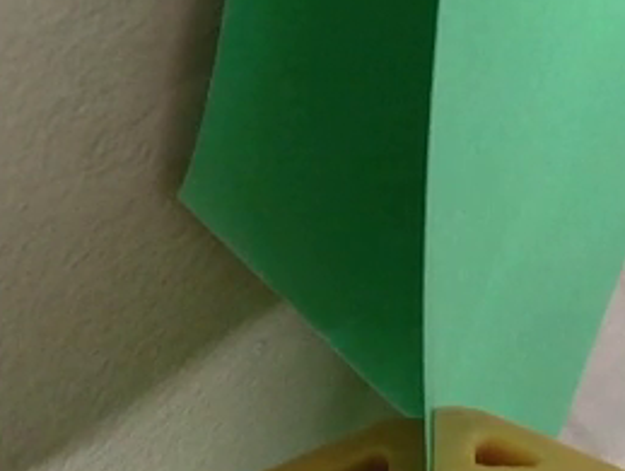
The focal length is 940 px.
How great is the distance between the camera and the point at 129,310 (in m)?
0.091

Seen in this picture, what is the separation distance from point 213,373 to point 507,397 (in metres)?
0.062

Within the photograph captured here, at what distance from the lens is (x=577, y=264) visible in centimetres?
15.0

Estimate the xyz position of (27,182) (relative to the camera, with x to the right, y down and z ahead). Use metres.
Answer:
(-0.022, -0.004, 0.075)

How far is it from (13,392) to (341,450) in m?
0.029

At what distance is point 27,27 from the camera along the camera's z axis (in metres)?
0.067

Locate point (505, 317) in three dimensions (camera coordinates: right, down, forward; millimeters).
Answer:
(28, 12, 137)

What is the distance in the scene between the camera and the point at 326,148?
76 mm

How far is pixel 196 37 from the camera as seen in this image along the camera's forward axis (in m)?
0.077

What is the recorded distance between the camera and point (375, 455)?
85mm

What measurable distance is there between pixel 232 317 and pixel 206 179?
2.5 centimetres

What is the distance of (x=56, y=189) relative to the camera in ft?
0.253

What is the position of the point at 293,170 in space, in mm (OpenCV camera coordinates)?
(-1, -6, 79)

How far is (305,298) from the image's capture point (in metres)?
0.084

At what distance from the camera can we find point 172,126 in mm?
81
